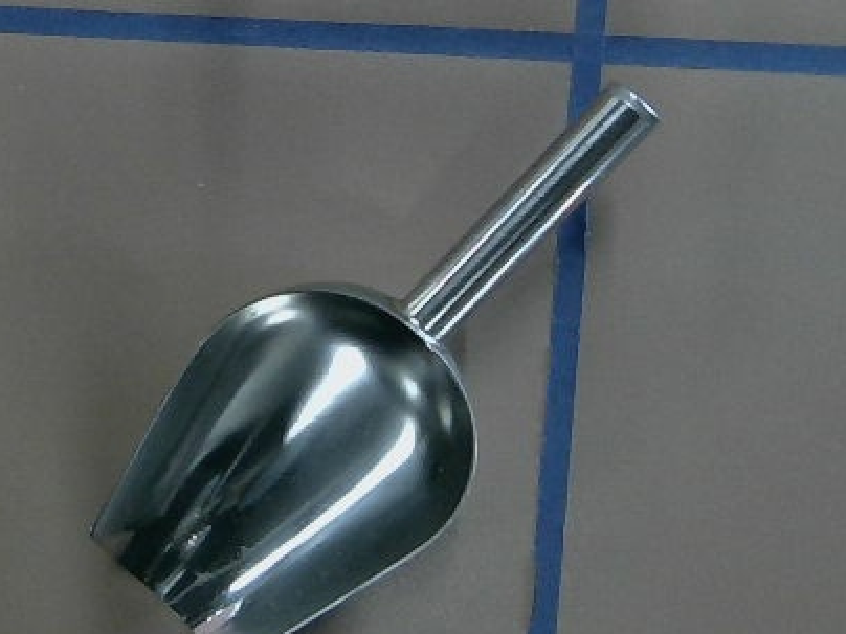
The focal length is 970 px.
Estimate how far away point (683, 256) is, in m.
0.336
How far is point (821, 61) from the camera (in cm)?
33.0
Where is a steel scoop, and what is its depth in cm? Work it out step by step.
Pixel: (304, 457)
Edges: (163, 599), (644, 102)
Apparent size = sqrt((644 - 163)**2 + (599 - 102)**2) = 692 px
True size ~ 23.2 cm
Distance from the camera = focal length * true size / apparent size = 970 * 23.2 / 692 = 32.5 cm
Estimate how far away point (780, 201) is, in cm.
33.2
